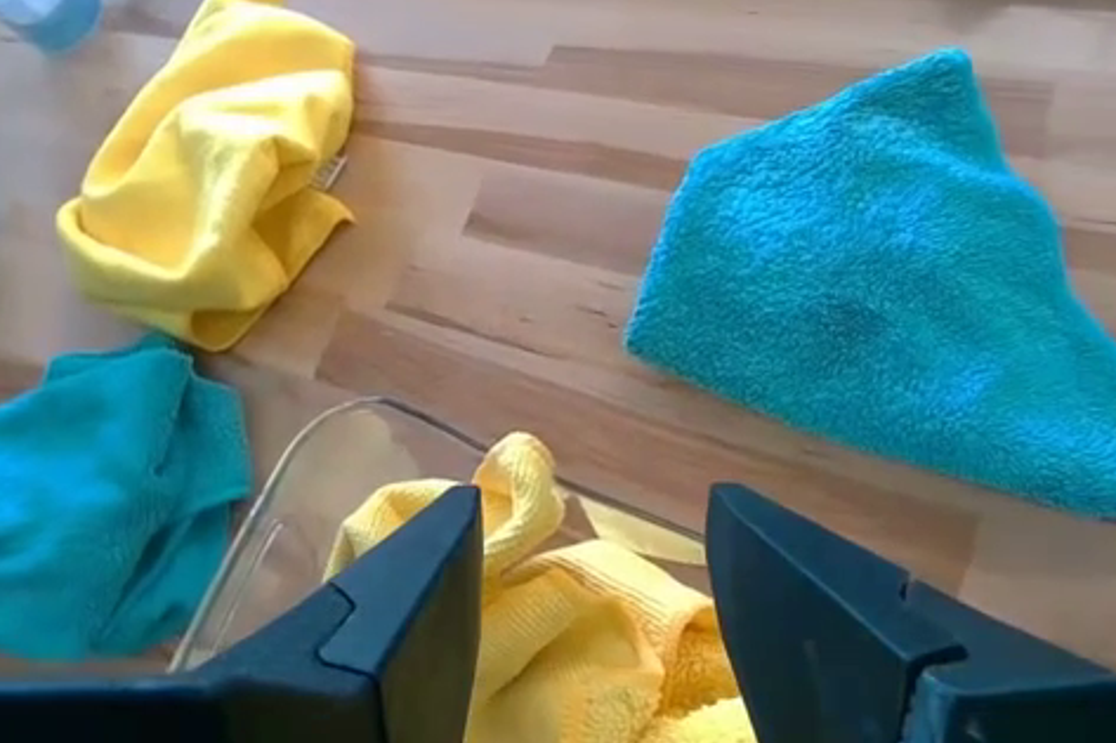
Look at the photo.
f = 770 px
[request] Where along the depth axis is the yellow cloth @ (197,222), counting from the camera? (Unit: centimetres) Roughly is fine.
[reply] Roughly 38cm from the viewpoint.
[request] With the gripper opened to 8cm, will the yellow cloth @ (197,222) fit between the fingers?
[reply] no
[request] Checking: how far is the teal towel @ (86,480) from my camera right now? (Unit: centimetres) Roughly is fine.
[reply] The teal towel @ (86,480) sits about 34cm away.
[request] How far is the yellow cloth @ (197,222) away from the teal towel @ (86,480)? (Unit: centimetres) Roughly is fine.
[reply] Just about 13cm.
